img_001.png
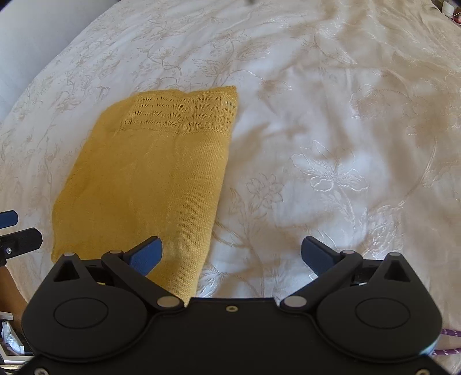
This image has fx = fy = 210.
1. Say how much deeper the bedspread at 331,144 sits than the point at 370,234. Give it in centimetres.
4.2
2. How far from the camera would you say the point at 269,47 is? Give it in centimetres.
28.2
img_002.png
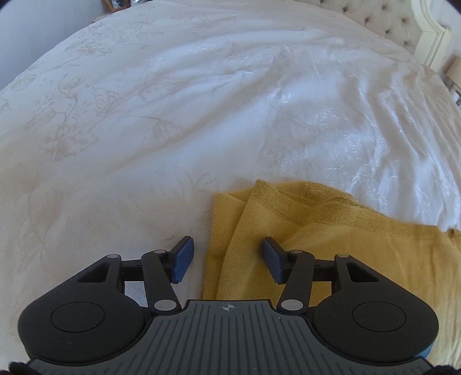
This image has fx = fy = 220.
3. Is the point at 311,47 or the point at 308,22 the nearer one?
point at 311,47
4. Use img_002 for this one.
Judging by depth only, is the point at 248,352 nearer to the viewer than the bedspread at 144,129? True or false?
true
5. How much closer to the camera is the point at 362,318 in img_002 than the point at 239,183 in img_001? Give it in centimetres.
14.8
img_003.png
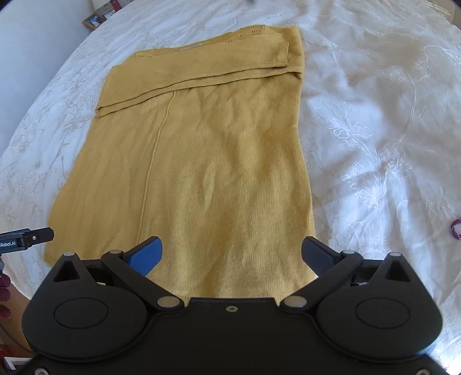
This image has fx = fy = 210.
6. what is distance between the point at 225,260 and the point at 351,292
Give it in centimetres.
14.9
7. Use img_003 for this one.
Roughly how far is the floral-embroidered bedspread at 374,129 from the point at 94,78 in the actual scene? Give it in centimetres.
67.1
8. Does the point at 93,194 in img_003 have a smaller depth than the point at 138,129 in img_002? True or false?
false
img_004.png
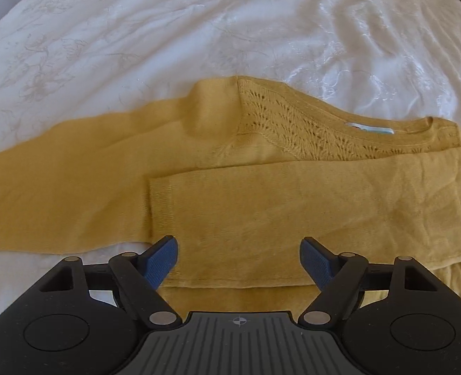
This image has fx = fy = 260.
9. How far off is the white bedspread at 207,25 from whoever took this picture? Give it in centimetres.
32.3
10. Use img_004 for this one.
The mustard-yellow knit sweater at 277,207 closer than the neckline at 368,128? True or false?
true
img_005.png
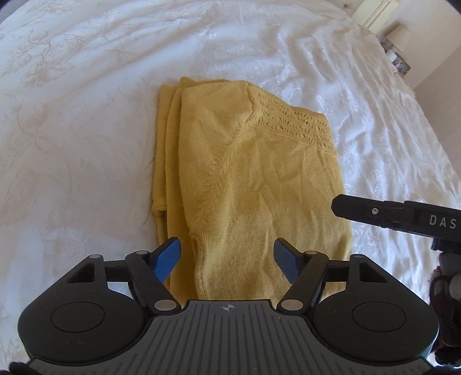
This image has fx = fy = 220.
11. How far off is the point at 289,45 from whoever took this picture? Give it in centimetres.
39.7
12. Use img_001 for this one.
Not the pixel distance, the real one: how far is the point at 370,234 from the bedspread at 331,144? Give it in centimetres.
9.6
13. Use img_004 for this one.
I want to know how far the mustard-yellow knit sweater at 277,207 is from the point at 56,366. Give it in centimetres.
19.7
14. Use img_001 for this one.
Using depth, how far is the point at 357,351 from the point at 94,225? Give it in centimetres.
23.9
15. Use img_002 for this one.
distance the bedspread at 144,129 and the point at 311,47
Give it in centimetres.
46.5
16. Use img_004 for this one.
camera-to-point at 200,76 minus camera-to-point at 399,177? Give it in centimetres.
4.5
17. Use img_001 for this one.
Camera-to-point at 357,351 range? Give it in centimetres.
3.3
